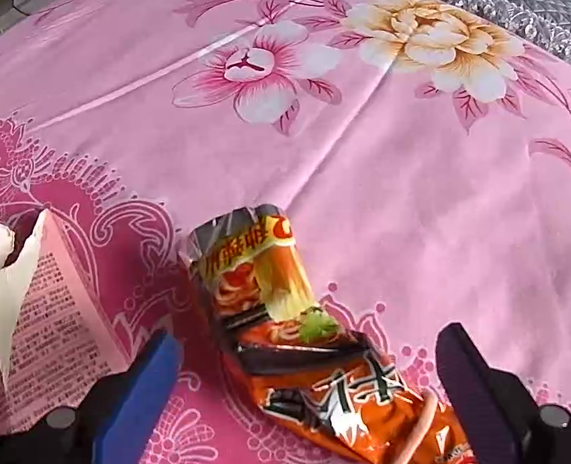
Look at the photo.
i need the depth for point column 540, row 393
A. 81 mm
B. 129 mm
B
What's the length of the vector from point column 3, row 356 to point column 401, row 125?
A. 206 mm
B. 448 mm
A
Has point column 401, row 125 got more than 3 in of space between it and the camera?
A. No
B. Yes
B
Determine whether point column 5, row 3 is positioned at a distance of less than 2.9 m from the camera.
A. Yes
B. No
A
